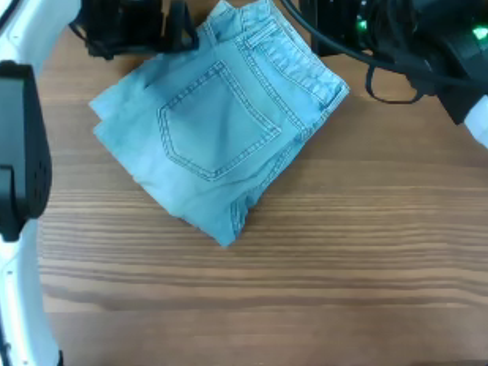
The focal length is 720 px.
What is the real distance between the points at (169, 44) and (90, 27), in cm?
9.3
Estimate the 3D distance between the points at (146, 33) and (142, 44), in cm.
1.3
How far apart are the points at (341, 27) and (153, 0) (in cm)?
29.7
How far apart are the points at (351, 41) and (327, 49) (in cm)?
2.4
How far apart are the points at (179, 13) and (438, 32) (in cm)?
44.4
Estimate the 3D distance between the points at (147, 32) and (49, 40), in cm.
21.1
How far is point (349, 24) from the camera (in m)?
0.605
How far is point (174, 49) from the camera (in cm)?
83.9
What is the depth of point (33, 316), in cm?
64.8
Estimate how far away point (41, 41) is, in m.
0.614
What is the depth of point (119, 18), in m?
0.820
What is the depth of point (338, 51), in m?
0.627
